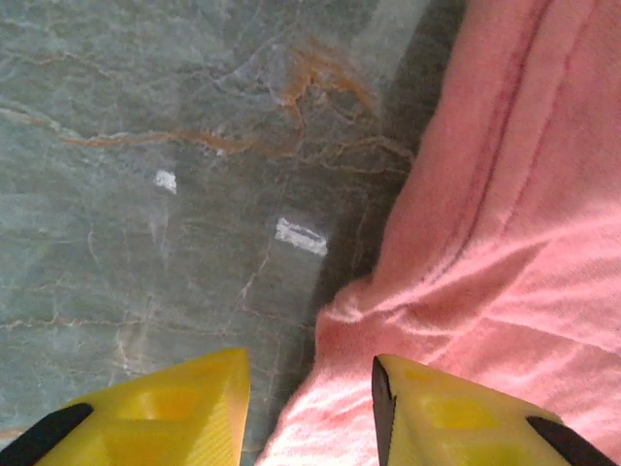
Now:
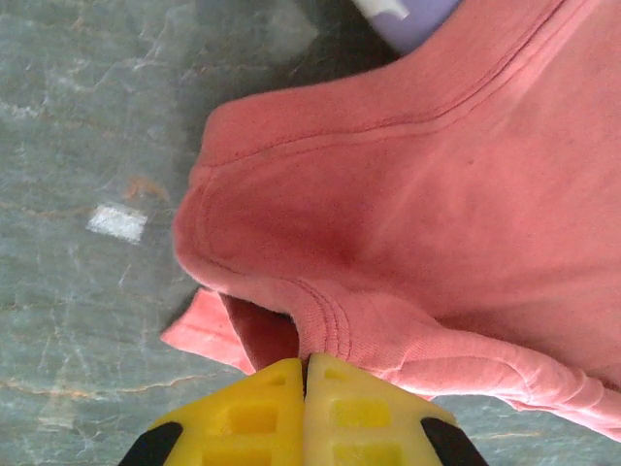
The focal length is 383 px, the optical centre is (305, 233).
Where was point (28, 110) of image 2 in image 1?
out of view
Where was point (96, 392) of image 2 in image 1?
hidden
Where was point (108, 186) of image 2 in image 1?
[245, 73]
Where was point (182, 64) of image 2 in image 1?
out of view
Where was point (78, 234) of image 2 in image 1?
[169, 190]
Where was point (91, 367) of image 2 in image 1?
hidden
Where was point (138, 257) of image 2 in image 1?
[286, 244]
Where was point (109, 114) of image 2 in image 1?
out of view
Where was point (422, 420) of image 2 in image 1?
on the gripper
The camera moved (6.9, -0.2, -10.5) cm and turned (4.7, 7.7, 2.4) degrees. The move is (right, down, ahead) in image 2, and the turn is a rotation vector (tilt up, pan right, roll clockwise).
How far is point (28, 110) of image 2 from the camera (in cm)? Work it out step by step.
In image 1: out of view, so can't triangulate
Depth ≈ 15.4 cm
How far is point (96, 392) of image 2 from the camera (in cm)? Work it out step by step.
In image 1: hidden, so can't triangulate
Depth ≈ 23.8 cm
